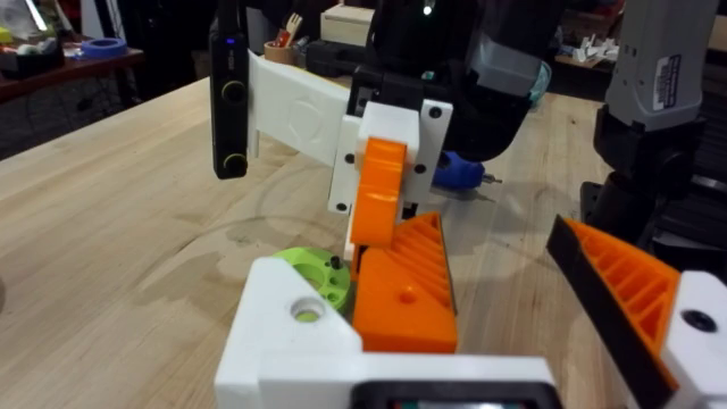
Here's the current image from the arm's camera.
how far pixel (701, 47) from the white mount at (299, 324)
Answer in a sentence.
My estimate is 39.6 cm.

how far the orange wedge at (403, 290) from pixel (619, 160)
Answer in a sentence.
My estimate is 37.5 cm.

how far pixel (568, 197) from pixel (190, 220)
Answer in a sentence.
My estimate is 45.8 cm.

